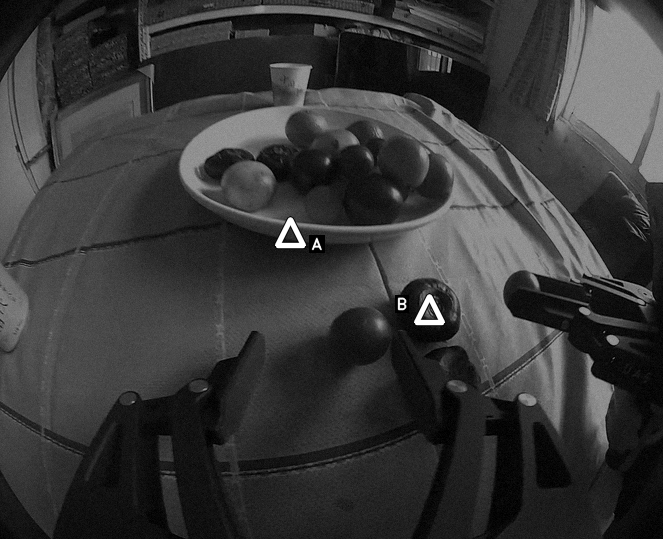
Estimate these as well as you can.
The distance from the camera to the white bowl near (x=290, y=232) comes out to 14.3 cm.
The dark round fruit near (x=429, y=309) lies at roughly 13.8 cm from the camera.
